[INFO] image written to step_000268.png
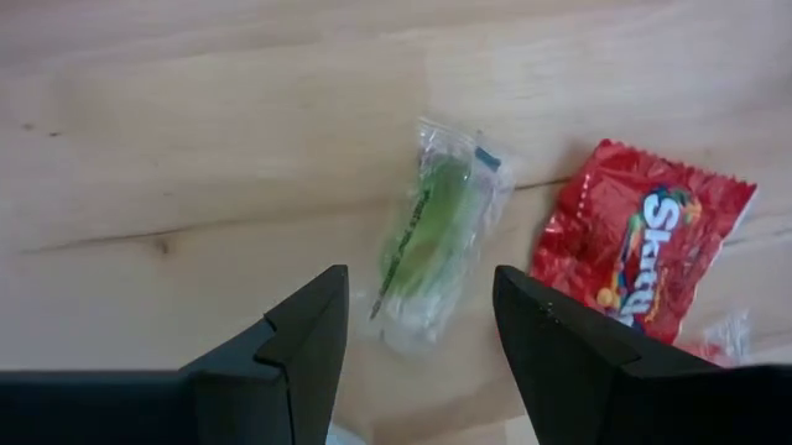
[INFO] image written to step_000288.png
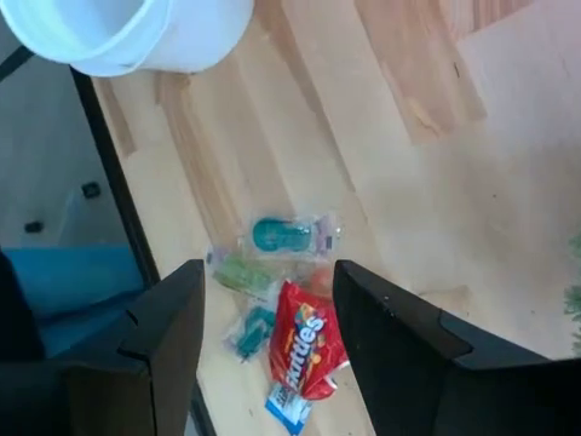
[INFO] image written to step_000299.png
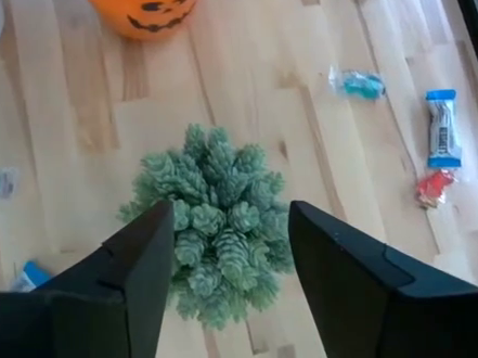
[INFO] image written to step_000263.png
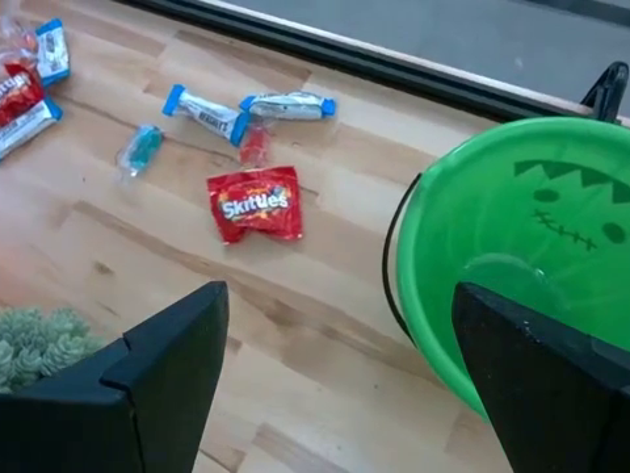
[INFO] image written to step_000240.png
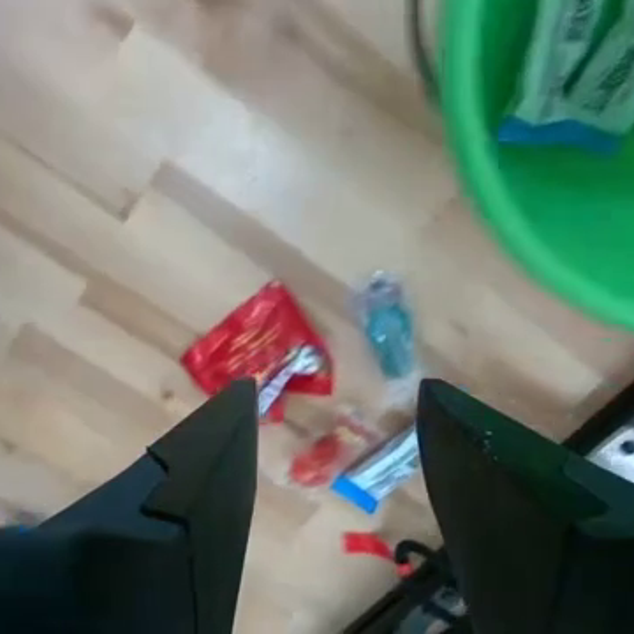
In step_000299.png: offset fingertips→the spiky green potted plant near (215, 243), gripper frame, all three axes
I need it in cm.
left 0.6 / down 7.9 / forward 10.6
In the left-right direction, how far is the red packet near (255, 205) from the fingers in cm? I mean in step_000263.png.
left 6.0
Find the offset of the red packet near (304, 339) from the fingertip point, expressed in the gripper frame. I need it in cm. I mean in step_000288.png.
right 3.1 / down 11.5 / forward 12.3
